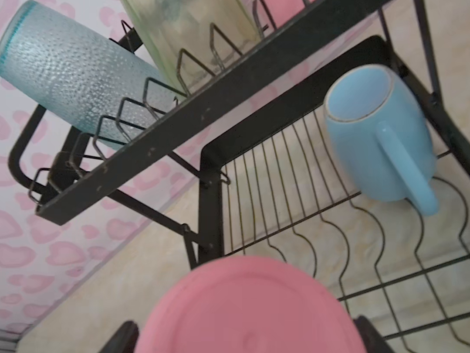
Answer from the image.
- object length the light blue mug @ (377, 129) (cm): 12
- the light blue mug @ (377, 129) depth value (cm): 23
